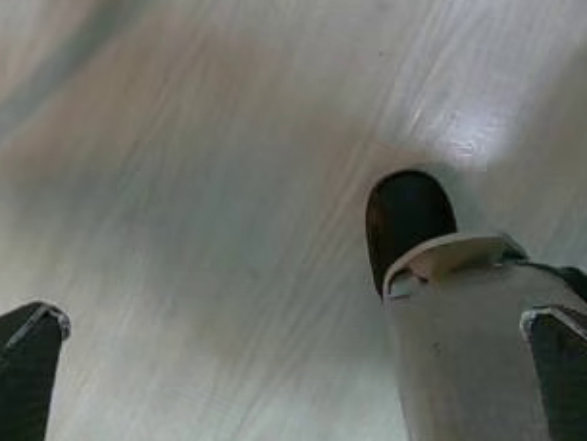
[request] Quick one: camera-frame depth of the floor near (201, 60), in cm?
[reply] Looks like 58.3 centimetres.
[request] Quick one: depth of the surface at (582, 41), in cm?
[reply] Looks like 58.0 centimetres.
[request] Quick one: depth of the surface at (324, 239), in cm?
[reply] Looks like 60.8 centimetres.
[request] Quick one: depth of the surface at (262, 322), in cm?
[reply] Looks like 61.8 centimetres.
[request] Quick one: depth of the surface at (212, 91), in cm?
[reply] Looks like 58.8 centimetres.
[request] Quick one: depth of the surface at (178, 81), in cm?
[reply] Looks like 58.5 centimetres.
